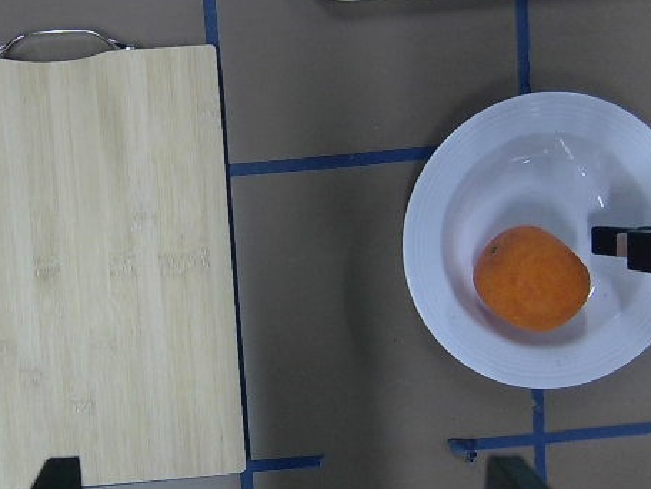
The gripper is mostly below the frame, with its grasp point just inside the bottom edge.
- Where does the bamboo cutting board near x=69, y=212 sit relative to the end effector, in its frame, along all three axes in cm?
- Left: 13.4 centimetres, then up: 3.8 centimetres, then forward: 35.3 centimetres
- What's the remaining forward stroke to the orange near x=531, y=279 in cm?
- 30.6 centimetres
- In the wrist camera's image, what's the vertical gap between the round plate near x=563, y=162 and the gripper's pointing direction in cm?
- Up: 7.6 centimetres
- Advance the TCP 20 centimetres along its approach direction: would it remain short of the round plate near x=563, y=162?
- Yes
